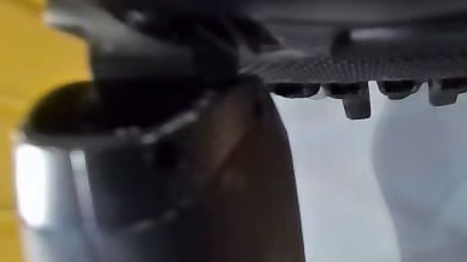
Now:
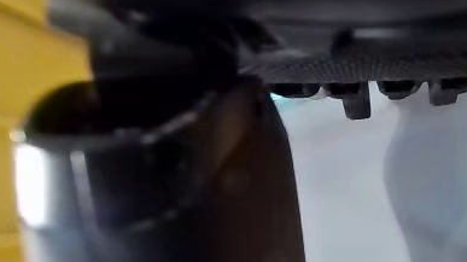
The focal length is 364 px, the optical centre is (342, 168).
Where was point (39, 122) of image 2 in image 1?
on the gripper
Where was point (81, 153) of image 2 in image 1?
on the gripper
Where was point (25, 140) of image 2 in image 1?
on the gripper
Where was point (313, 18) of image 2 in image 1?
on the gripper
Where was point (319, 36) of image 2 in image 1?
on the gripper
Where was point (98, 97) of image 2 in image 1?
on the gripper
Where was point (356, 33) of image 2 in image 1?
on the gripper
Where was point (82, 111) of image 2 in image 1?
on the gripper
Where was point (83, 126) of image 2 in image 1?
on the gripper
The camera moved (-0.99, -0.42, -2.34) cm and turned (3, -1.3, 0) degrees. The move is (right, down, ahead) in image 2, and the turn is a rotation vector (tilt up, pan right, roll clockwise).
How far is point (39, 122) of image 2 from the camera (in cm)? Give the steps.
Same point in image 1: it moves with the camera, so can't triangulate
Depth ≈ 4.1 cm
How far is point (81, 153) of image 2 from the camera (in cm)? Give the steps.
Same point in image 1: it moves with the camera, so can't triangulate
Depth ≈ 3.7 cm
